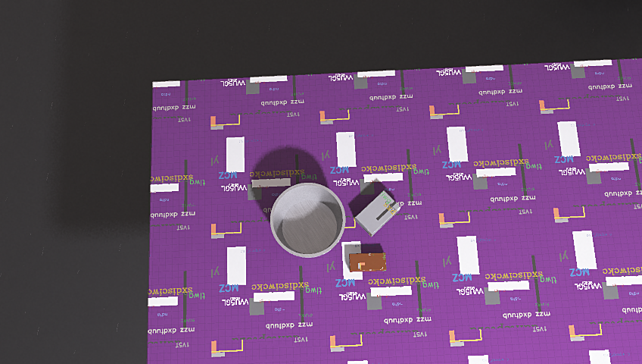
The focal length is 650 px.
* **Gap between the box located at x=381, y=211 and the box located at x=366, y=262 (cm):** 2.8
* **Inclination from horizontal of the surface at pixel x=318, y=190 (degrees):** 83
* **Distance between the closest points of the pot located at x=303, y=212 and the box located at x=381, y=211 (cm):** 2.1
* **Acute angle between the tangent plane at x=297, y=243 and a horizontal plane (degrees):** 0
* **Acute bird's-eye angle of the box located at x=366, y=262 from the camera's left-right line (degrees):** 2
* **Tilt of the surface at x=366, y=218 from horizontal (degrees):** 0
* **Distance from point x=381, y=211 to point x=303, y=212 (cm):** 12.3
